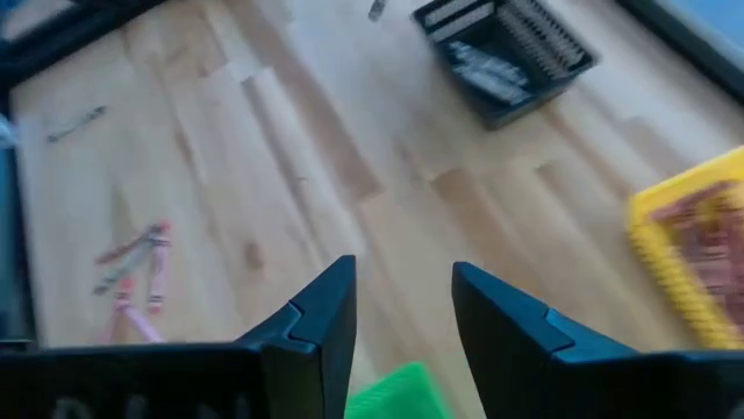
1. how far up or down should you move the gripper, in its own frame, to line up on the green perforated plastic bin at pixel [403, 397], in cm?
Down 20.2 centimetres.
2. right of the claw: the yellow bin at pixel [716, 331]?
yes
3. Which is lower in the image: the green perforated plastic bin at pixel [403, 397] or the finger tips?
The green perforated plastic bin at pixel [403, 397].
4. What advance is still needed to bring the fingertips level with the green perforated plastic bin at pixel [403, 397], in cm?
Roughly 14.5 centimetres.
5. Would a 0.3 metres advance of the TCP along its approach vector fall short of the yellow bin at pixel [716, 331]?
no
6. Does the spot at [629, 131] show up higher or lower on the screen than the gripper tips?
Higher.
